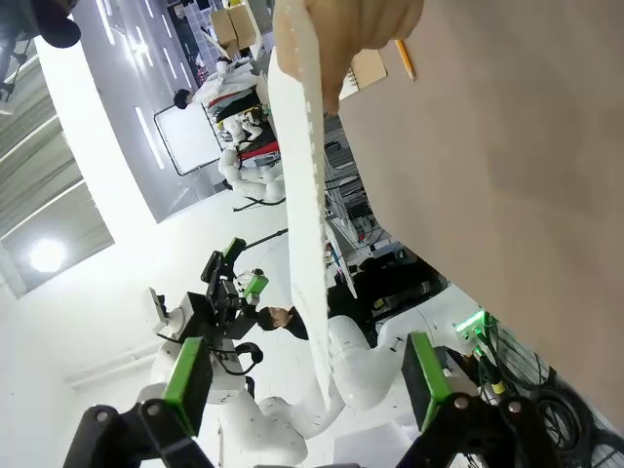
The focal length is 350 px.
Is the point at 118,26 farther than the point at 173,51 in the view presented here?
No

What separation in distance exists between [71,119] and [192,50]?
260.1 cm

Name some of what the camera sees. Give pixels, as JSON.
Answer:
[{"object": "paper", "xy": [304, 185]}]

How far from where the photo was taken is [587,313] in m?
0.24

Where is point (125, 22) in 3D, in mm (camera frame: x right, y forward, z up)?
(-2705, 3914, 3210)

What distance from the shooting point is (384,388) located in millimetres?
738

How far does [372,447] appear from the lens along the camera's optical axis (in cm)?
114.3

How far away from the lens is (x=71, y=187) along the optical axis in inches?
135.47

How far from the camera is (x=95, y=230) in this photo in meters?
3.67

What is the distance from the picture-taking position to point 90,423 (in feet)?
0.25

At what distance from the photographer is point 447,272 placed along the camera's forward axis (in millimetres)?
549

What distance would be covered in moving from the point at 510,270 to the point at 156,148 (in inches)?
184.50

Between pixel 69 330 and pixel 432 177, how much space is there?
4833mm

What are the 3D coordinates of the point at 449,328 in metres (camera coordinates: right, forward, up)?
(0.318, 0.759, -0.193)

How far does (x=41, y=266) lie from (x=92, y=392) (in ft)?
5.94

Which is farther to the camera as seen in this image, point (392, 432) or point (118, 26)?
point (118, 26)

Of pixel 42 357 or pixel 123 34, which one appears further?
pixel 123 34

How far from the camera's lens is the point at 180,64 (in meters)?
5.04
